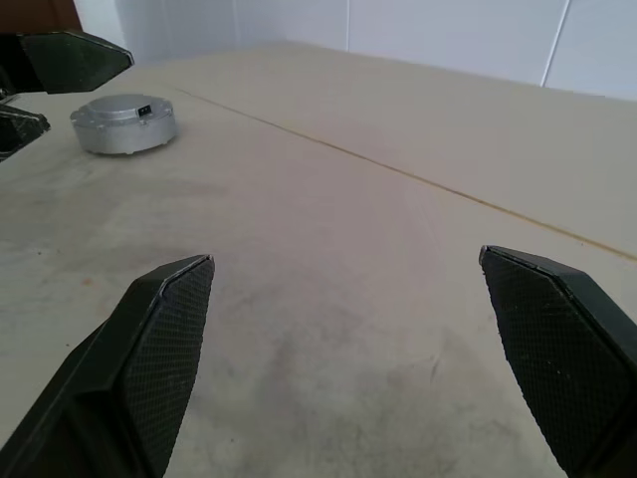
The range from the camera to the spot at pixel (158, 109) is 0.353 m.
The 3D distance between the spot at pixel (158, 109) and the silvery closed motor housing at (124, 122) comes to 0.037 m.
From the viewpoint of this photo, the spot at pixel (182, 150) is 0.349 m away.
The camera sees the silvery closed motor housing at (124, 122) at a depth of 0.329 m.
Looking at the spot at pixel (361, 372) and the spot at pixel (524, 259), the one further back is the spot at pixel (361, 372).
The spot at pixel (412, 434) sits 0.140 m from the camera.
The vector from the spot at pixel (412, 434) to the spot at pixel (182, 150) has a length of 0.299 m.
